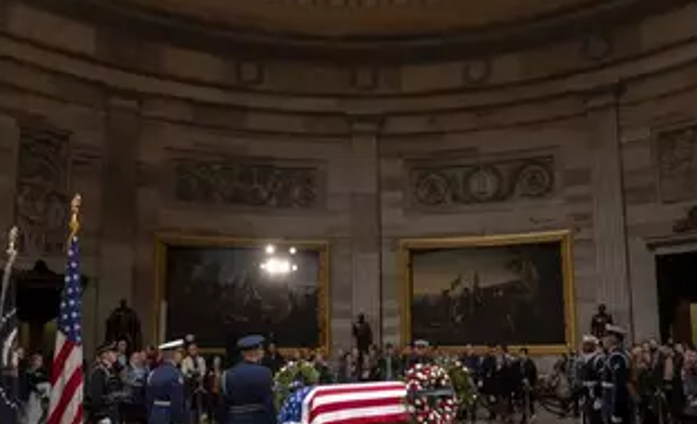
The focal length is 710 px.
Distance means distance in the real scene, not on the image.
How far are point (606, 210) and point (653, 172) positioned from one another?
148cm

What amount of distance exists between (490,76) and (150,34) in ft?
31.4

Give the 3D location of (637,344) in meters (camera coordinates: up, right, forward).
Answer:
(-2.96, 6.44, 15.42)

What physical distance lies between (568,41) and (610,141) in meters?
3.29

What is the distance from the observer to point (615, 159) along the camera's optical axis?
1850cm

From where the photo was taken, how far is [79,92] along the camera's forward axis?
60.3 feet

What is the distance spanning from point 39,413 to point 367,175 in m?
11.2

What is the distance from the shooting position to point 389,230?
20.8 m

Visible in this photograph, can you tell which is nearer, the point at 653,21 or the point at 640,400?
the point at 640,400

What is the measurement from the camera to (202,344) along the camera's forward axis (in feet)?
61.8

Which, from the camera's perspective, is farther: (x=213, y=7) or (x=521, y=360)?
(x=213, y=7)

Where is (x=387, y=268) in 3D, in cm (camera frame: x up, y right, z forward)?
(-168, 116, 2053)

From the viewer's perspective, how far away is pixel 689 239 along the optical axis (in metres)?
16.9

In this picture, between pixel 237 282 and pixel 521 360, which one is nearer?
pixel 521 360

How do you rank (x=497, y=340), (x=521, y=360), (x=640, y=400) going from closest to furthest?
(x=640, y=400) < (x=521, y=360) < (x=497, y=340)

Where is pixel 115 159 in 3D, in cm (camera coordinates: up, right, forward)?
(131, -598, 1869)

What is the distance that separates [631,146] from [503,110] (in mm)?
3784

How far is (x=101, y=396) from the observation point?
996cm

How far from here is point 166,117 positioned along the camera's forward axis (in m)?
19.8

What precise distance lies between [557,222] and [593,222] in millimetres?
950

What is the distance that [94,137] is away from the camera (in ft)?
60.9

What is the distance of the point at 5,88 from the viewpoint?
17.1 meters

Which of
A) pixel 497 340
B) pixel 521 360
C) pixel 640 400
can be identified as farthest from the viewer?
pixel 497 340
